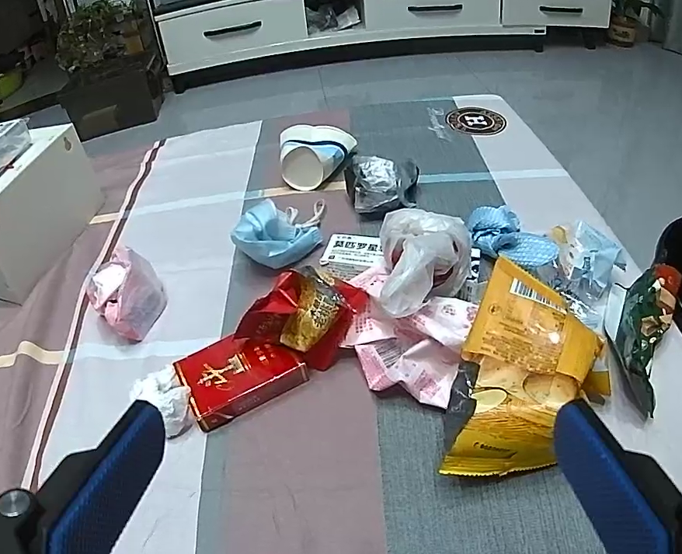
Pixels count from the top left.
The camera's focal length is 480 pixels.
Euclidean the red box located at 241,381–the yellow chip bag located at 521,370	189mm
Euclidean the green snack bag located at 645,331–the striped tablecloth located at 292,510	288mm
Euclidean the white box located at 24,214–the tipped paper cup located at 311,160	318mm
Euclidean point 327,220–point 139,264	190mm
